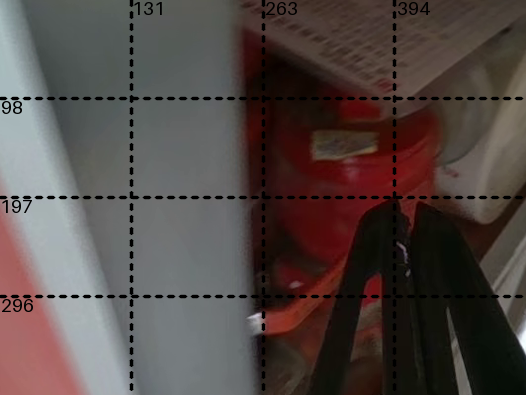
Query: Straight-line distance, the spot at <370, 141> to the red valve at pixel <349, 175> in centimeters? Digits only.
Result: 2.4
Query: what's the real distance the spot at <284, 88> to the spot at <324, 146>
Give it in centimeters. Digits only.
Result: 5.3
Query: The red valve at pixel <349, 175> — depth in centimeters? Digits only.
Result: 38.0
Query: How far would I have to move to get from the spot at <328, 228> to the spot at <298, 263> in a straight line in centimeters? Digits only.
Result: 3.4
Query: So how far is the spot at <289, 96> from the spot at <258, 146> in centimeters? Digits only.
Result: 3.7
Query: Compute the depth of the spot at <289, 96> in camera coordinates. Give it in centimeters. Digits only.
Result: 40.7
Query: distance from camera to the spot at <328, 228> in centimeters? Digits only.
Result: 39.7
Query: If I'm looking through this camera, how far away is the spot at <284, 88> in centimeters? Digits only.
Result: 41.2
